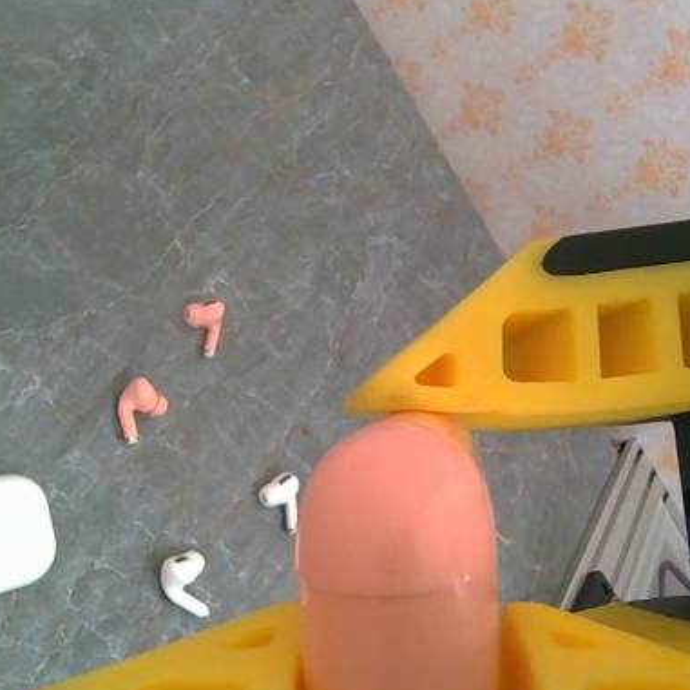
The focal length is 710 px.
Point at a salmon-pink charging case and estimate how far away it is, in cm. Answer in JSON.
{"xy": [393, 605], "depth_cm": 6.8}
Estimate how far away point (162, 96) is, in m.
0.44
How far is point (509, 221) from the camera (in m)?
0.75
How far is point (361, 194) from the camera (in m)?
0.57
